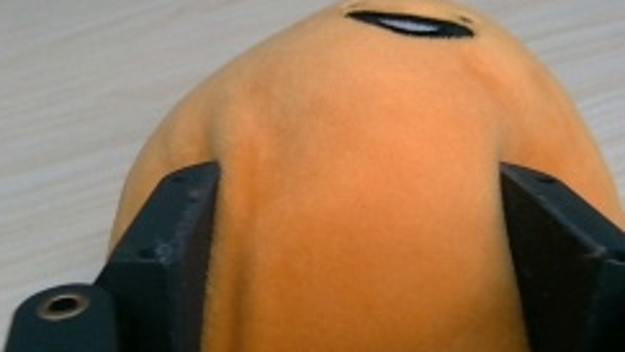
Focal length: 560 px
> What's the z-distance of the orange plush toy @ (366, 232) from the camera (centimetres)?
~8.7 cm.
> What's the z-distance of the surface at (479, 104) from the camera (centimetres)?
~10.7 cm.
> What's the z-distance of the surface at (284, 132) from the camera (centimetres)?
~9.8 cm.
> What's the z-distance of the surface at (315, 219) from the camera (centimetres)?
~8.8 cm.
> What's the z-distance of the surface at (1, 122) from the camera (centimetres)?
~27.1 cm.
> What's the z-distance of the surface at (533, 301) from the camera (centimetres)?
~8.4 cm.
